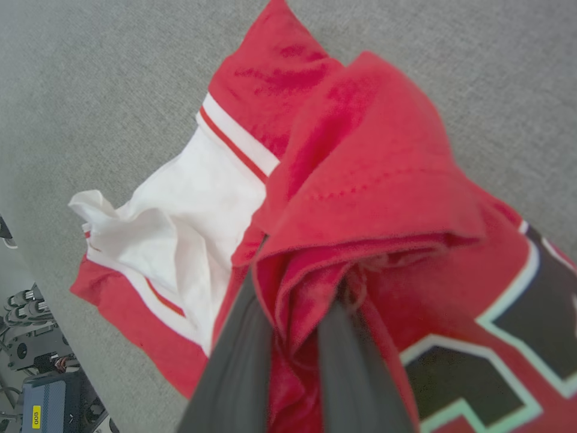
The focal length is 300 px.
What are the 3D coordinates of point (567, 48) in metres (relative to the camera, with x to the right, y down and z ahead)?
(0.123, -0.074, 0.122)

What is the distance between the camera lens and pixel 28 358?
0.455m

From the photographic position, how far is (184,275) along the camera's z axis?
13.0 cm

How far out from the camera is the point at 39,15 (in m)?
0.247

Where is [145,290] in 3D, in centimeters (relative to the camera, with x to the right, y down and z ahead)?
(-7.3, 3.8, 15.1)

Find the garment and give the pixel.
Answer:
(364, 162)

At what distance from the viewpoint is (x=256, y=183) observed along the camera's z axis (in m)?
0.136

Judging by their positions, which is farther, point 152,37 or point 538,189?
point 152,37

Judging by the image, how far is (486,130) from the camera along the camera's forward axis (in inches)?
4.87

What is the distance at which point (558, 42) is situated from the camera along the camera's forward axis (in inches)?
4.86

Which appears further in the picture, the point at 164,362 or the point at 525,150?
the point at 164,362

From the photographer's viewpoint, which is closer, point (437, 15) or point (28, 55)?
point (437, 15)

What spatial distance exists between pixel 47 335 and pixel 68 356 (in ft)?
0.149

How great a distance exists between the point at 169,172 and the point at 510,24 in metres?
0.180

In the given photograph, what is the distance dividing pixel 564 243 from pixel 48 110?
0.321m

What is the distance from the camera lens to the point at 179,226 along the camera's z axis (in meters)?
0.132

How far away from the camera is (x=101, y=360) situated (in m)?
0.172

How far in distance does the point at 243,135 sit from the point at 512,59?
0.126 m
